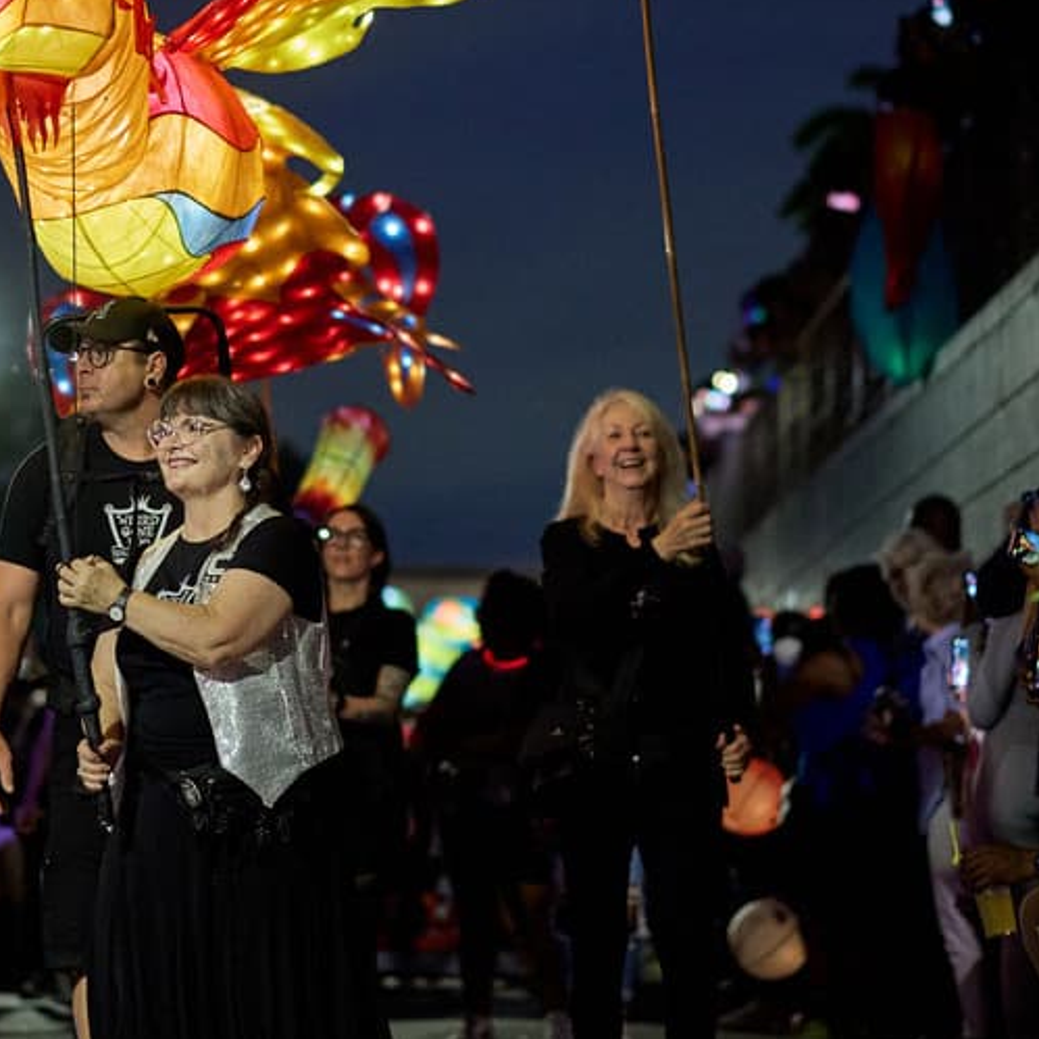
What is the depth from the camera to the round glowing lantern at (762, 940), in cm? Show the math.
Opposite edges: (767, 896), (767, 983)
Actual size across the line of sight ≈ 24.9 cm
Size in the image = 983 - 896 = 87 px
Focal length ≈ 3370 px
Distance from the camera = focal length * actual size / size in the image = 3370 * 24.9 / 87 = 964.5 cm
